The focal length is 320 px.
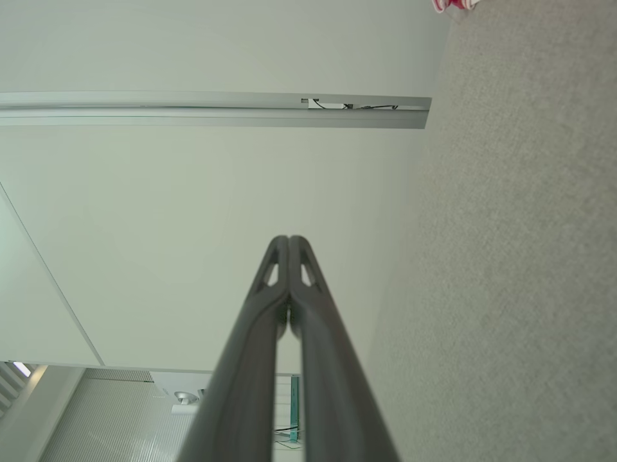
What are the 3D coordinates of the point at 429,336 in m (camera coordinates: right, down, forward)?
(0.119, 0.104, 0.315)

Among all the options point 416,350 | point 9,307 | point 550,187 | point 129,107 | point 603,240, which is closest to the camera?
point 603,240

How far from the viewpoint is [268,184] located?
0.73m

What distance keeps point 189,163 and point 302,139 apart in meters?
0.26

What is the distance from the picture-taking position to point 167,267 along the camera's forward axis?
35.16 inches

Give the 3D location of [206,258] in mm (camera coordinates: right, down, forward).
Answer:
(-288, 76, 874)

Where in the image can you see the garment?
(447,0)

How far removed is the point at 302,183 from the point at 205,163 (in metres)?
0.23

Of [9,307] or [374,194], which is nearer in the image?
[374,194]

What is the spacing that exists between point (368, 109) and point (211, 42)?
12.89 inches

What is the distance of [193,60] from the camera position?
572 millimetres

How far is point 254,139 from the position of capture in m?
0.67

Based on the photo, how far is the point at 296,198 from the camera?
762 millimetres

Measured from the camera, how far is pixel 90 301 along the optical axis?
3.203ft

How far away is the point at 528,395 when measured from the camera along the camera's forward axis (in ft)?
0.60

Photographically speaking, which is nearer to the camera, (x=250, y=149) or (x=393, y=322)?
(x=393, y=322)

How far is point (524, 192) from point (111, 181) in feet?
2.64

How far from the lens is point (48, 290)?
0.94 metres
